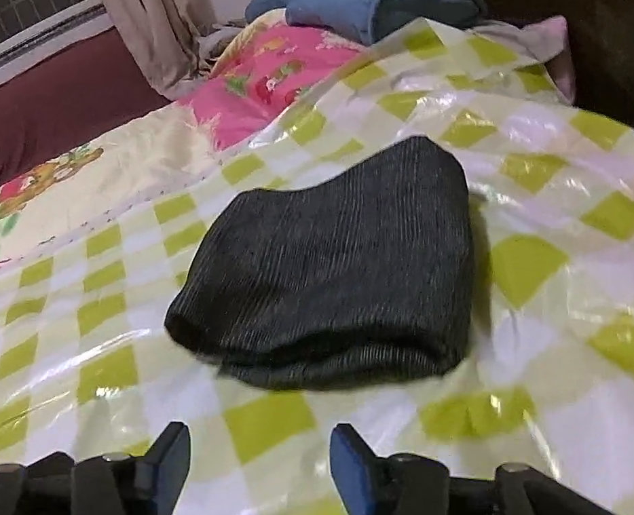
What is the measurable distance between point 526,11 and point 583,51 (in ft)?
0.412

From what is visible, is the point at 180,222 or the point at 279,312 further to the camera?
the point at 180,222

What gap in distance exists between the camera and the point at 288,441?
282 mm

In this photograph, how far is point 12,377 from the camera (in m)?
0.409

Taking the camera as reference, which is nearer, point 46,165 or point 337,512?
point 337,512

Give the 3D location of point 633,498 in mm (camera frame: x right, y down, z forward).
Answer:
(137, 94, 163)

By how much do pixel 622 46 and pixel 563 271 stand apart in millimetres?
438

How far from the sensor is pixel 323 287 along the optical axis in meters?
0.347

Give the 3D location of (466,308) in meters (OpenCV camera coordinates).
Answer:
(0.089, 0.028, 0.290)

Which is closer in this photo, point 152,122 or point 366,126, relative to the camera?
point 366,126

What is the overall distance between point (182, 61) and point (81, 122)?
1.686 ft

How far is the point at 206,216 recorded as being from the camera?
1.967ft

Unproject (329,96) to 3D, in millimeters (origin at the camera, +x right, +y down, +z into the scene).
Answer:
(20, -223, 672)

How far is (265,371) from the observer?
1.079ft

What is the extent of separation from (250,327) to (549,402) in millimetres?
198

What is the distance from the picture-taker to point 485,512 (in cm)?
7.9

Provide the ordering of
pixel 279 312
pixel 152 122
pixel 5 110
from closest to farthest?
pixel 279 312 → pixel 152 122 → pixel 5 110

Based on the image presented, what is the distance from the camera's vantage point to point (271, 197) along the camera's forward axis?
0.443m

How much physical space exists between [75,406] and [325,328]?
0.209 metres

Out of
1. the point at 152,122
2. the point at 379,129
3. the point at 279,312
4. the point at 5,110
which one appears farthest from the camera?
the point at 5,110

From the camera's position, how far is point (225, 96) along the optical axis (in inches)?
35.13

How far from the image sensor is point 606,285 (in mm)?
282

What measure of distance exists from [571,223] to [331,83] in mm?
427
